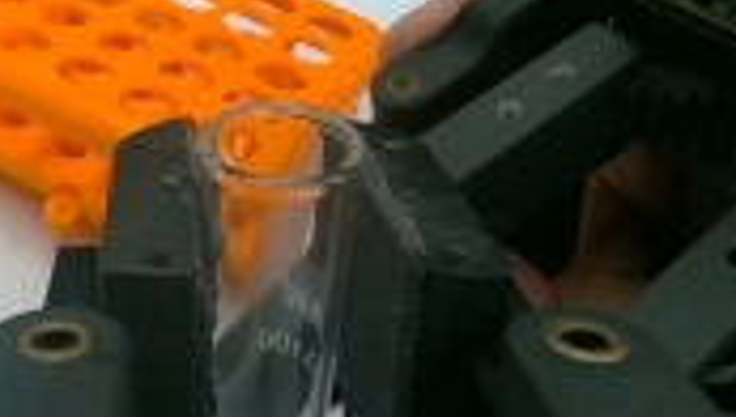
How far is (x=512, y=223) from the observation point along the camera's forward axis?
0.477 ft

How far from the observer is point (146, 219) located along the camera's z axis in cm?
8.5

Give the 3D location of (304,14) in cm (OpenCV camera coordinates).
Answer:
(-2.3, -6.8, 32.7)

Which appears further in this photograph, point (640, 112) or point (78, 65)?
point (78, 65)

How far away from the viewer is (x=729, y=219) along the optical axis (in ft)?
0.401

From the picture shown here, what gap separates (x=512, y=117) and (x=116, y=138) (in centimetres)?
14.1

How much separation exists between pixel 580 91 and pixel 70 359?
0.090m

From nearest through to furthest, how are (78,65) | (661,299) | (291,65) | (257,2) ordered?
1. (661,299)
2. (78,65)
3. (291,65)
4. (257,2)

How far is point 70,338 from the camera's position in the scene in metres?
0.072

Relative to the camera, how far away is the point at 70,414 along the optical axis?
6.2 centimetres

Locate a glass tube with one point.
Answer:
[270,295]

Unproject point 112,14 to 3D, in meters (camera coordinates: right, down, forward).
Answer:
(-0.082, -0.063, 0.289)

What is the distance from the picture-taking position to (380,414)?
87mm

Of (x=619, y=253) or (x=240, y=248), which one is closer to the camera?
(x=240, y=248)

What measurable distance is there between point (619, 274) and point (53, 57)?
167 mm

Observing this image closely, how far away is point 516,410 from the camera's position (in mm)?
75

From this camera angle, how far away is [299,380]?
95 mm
